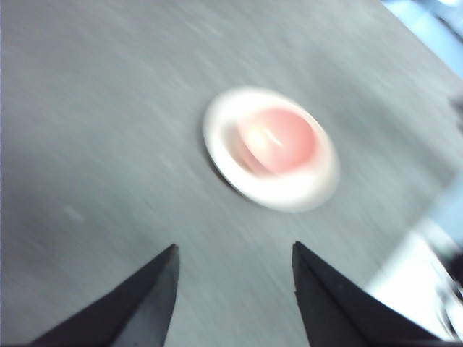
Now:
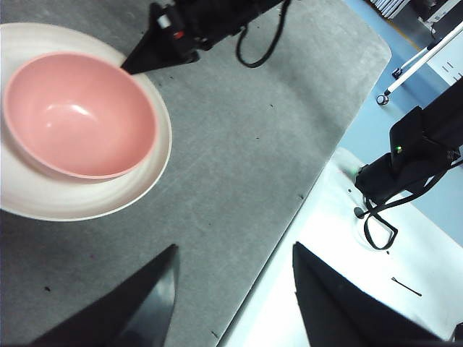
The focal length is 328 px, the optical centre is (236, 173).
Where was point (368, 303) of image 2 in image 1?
on the gripper
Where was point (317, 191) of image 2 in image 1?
[401, 267]
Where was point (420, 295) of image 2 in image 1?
out of view
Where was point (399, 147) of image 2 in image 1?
out of view
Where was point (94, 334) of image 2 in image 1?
on the gripper
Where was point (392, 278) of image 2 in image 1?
out of view
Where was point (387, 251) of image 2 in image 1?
out of view
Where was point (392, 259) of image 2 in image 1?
out of view
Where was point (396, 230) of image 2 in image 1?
out of view
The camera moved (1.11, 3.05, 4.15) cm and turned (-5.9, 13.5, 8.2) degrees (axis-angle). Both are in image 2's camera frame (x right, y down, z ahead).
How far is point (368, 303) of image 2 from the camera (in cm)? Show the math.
Match in image 1: it moves with the camera, so can't triangulate
Depth ≈ 8.0 cm
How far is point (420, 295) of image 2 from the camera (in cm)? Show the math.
Match in image 1: out of view, so can't triangulate
Depth ≈ 48.9 cm
